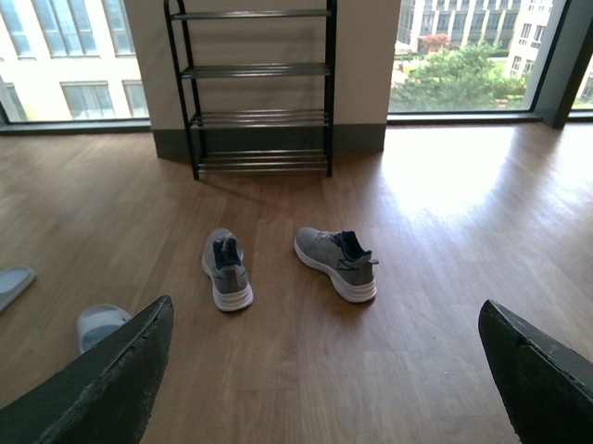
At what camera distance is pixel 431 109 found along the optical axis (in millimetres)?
1944

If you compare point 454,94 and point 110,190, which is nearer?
point 110,190

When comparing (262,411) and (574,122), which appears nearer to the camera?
(262,411)

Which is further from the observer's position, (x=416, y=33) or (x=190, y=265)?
(x=416, y=33)

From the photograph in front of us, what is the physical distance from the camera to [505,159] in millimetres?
1455

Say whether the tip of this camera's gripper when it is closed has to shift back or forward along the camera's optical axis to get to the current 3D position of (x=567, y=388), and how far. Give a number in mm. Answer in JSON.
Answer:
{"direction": "back", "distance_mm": 30}

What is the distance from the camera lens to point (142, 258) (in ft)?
3.090

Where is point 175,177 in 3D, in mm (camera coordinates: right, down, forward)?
(-447, -182, 1358)

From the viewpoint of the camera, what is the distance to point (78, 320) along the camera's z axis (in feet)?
2.525

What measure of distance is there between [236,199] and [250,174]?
19.2 centimetres

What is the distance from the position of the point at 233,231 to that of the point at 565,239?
3.001 feet

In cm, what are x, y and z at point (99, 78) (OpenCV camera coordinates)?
(-97.5, -73.5, 180.7)

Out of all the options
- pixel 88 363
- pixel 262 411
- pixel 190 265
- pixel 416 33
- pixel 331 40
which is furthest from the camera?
pixel 416 33

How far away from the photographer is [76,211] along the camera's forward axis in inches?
45.26

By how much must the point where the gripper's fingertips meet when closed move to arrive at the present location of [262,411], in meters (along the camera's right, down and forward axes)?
(-0.064, 0.283, 0.506)

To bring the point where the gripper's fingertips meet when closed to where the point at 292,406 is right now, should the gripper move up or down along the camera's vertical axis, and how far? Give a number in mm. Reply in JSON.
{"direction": "down", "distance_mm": 279}

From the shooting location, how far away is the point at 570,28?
158.8cm

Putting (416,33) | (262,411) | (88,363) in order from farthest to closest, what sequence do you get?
(416,33)
(262,411)
(88,363)

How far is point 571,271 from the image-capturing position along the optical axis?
2.902 feet

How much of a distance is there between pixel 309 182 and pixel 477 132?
37.65 inches

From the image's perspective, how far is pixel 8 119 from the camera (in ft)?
6.181

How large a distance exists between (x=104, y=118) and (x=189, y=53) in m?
0.864

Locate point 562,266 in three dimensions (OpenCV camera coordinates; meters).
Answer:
(0.654, 0.099, 0.898)

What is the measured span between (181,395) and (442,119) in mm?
1724

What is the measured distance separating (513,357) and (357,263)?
0.692 metres

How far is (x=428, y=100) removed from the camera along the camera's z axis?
1920mm

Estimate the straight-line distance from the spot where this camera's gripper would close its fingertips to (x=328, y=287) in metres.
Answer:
0.762
